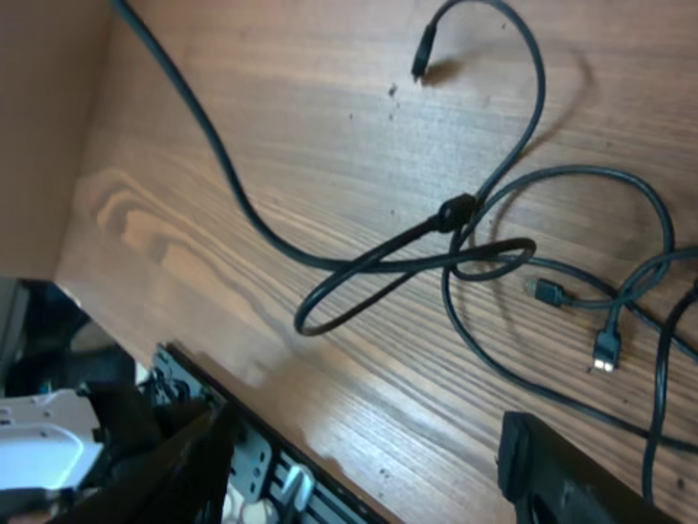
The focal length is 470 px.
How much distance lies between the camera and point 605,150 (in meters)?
0.315

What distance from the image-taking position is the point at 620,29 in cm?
31.5

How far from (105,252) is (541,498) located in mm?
803

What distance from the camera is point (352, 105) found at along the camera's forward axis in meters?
0.462

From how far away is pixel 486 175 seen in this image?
1.211 feet

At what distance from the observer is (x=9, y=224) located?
803 millimetres

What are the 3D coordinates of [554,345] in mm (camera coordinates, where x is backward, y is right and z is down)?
(-326, 146, 59)

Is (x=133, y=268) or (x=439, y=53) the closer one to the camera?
(x=439, y=53)

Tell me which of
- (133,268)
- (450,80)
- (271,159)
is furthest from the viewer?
(133,268)

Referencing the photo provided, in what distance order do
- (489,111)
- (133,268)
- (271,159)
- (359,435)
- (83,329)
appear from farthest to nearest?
1. (83,329)
2. (133,268)
3. (271,159)
4. (359,435)
5. (489,111)

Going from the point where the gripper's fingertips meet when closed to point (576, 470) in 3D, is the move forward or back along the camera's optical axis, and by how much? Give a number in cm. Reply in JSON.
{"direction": "back", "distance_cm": 2.8}

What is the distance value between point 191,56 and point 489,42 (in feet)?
1.450

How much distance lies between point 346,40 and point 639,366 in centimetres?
39.1

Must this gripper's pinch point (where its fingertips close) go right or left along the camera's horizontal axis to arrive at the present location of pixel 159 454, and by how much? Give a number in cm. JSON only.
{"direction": "left", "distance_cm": 3.3}

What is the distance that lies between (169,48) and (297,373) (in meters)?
0.513

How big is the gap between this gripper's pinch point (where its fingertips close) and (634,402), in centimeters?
27.2

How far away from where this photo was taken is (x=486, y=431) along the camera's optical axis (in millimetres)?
352

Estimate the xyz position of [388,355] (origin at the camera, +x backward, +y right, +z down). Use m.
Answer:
(-0.413, 0.036, 0.082)

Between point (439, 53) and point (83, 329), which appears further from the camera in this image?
point (83, 329)

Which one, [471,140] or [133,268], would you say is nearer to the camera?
[471,140]

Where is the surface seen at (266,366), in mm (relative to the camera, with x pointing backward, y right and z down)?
(-510, -87, 111)

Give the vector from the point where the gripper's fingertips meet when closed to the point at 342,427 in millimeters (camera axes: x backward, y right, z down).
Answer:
(-344, -10, 119)

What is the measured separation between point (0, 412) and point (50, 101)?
2.012 feet

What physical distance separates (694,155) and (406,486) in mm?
325

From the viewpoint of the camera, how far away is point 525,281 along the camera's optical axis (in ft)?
1.124

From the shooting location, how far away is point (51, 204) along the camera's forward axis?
83.5cm

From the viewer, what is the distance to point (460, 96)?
389mm
